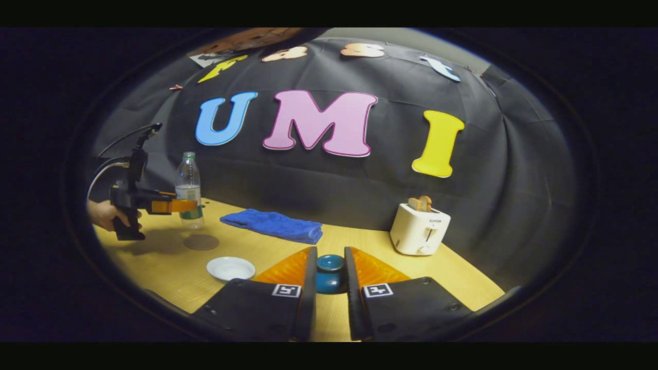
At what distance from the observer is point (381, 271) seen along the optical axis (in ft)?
0.30

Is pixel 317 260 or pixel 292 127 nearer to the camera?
pixel 317 260

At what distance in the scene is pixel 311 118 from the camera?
47.6cm

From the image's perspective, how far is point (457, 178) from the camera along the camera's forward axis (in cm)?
47.1

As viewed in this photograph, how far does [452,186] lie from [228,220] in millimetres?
877

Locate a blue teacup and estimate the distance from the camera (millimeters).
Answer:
[330,275], 109 millimeters

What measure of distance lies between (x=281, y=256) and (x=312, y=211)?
0.925 ft

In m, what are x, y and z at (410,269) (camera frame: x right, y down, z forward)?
(0.210, 0.211, 0.313)

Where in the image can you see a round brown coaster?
[201,242]

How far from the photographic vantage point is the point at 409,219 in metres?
0.39

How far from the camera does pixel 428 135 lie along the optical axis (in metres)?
0.44

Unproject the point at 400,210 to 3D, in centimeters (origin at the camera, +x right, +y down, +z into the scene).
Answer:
(24.7, 5.4, 50.1)

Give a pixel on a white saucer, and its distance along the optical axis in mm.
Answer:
(231, 267), 212 mm

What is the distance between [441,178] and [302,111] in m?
0.60

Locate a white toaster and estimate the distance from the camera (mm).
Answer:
(419, 229), 360 mm

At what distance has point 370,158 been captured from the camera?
50.5 cm

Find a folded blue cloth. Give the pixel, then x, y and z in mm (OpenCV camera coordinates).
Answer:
(272,224), at (-191, 104, 489)

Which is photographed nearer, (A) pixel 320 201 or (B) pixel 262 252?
(B) pixel 262 252

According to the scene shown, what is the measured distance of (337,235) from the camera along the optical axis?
0.51 m

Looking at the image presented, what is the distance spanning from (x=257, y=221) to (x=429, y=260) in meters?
0.58

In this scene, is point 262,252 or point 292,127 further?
point 292,127

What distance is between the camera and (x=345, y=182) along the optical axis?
54.2cm
